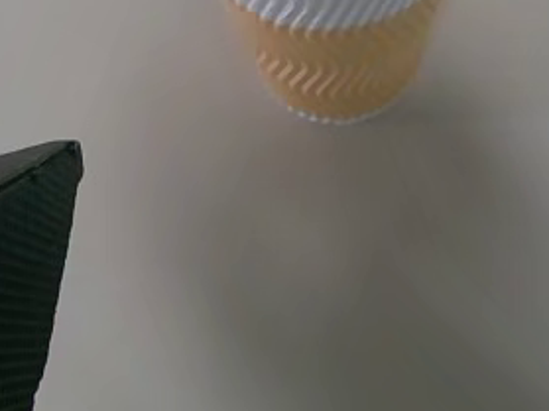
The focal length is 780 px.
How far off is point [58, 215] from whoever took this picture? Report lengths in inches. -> 3.8in
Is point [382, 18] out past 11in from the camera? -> Nope
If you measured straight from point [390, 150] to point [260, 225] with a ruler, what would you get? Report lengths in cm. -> 4.7cm
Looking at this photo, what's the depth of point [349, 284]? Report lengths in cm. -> 22.9cm
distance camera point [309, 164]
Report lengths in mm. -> 244mm
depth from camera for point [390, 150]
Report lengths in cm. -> 24.3cm
